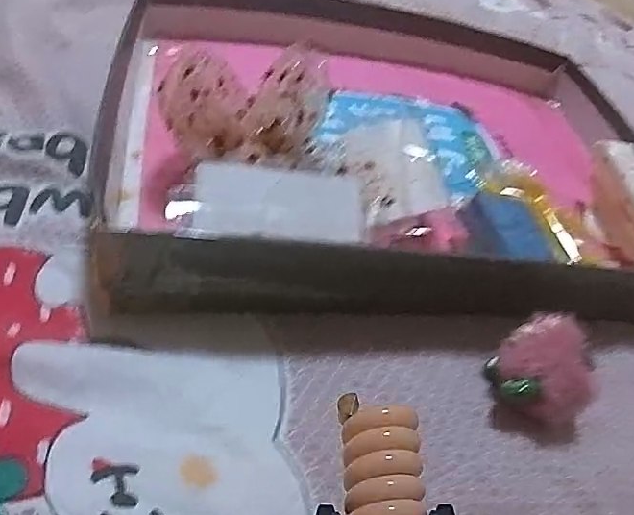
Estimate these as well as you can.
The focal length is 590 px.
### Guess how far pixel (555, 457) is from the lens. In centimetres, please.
I'd say 18.9 cm.

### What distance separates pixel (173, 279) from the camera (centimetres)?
About 19.0 cm.

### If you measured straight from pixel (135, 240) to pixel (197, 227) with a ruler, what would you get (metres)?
approx 0.030 m

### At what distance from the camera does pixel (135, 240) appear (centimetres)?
Approximately 17.5 cm.

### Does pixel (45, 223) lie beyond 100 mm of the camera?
Yes

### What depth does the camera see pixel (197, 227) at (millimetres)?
Approximately 201 mm.

